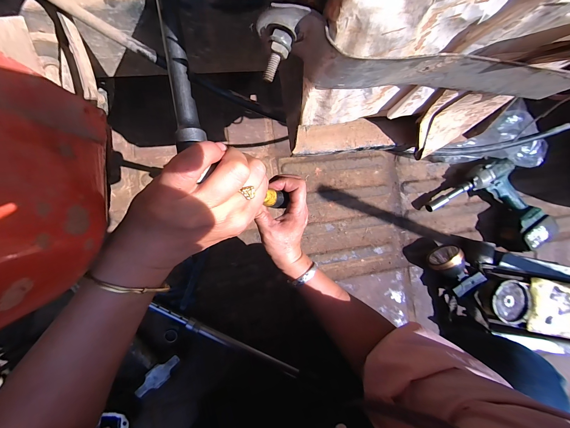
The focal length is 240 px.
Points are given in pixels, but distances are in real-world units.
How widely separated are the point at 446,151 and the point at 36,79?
345 millimetres

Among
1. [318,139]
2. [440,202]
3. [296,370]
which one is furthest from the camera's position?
[440,202]

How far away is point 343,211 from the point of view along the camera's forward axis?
612 mm

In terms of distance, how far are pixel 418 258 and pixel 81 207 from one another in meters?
0.684

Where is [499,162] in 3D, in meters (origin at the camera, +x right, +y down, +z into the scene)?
(0.536, -0.128, 0.610)

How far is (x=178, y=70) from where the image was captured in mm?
180

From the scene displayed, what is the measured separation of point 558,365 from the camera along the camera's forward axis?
25.84 inches

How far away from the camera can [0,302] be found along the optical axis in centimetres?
9.3

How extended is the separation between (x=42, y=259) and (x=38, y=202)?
0.025 metres

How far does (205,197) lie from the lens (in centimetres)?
15.5

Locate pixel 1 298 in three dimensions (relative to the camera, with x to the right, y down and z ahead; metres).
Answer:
(-0.107, 0.032, 0.093)

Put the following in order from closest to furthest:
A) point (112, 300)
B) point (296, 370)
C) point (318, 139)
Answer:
point (112, 300)
point (318, 139)
point (296, 370)

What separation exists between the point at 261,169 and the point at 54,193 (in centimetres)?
11.7

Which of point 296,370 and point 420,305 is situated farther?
point 420,305

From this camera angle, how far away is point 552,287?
0.631m

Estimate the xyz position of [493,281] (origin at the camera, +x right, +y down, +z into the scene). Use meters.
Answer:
(0.536, 0.175, 0.630)

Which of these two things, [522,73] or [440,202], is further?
[440,202]

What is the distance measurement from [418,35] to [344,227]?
50.9cm

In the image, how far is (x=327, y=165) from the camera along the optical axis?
60.4cm

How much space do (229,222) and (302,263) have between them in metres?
0.205

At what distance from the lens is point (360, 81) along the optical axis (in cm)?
14.2

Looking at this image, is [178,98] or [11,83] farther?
[178,98]

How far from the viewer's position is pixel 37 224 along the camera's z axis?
105 millimetres
